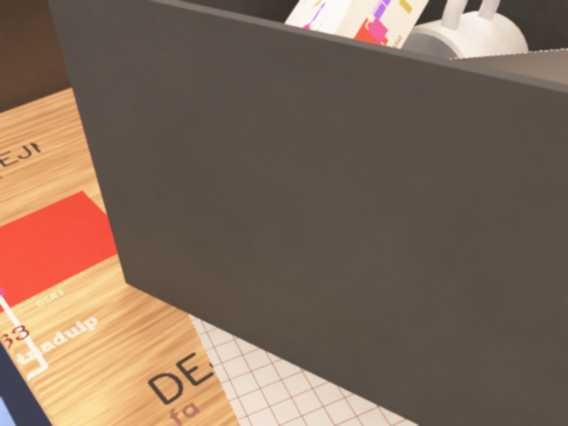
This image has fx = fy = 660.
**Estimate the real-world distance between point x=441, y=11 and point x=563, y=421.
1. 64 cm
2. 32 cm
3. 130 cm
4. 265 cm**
2

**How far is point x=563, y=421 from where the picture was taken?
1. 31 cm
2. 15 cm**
1

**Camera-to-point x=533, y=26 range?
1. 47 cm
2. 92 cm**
1

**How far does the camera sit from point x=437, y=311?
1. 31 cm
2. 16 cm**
1

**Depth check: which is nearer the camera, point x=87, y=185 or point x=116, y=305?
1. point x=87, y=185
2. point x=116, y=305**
2

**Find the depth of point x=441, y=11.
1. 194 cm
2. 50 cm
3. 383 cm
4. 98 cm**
2

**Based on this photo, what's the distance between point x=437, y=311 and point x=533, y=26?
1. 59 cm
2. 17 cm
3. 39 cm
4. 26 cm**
4

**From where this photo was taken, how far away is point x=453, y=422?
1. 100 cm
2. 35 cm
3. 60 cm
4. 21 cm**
2

